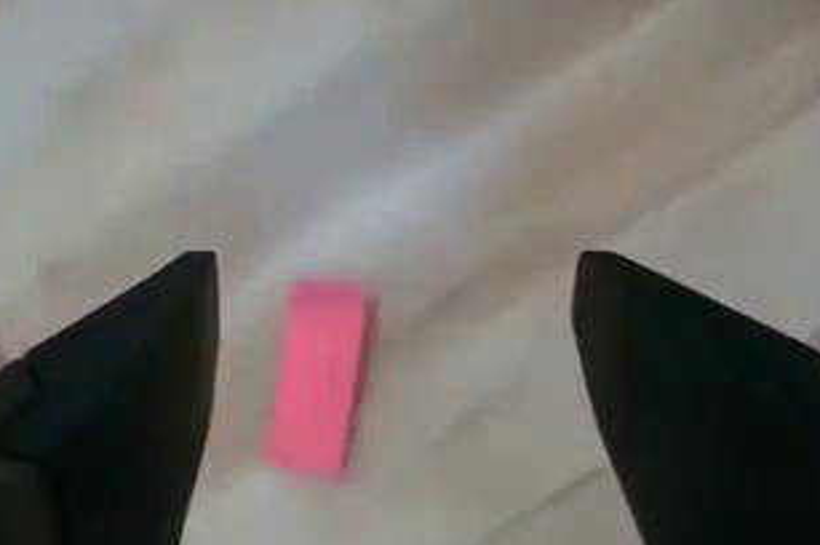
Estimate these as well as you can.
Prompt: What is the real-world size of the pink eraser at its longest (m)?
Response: 0.050 m.

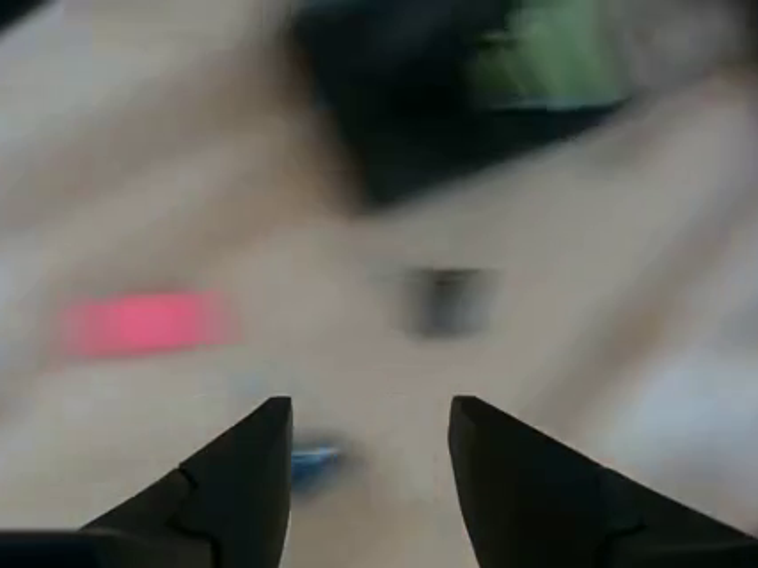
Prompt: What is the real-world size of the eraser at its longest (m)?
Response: 0.059 m.

